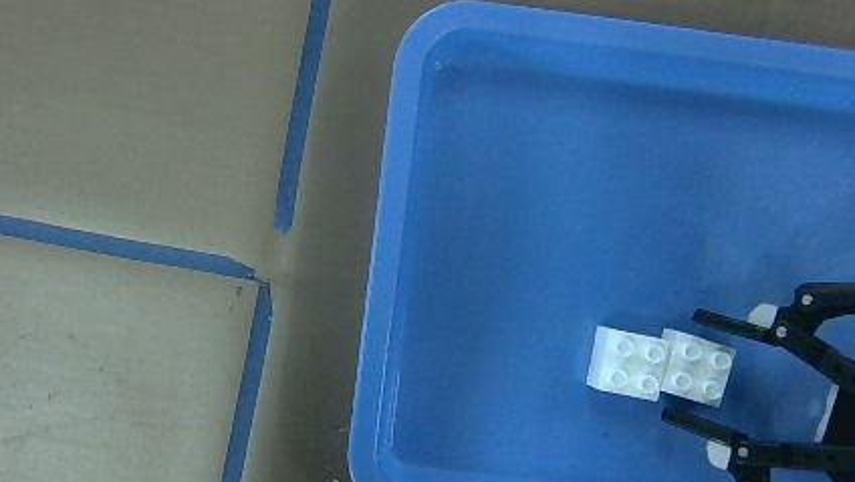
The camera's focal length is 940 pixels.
For a 2.1 centimeters opening, is the white block seen at 626,366 narrow enough? Yes or no?
=> no
Depth reading at the white block seen at 626,366? Report lengths in cm.
=> 48.0
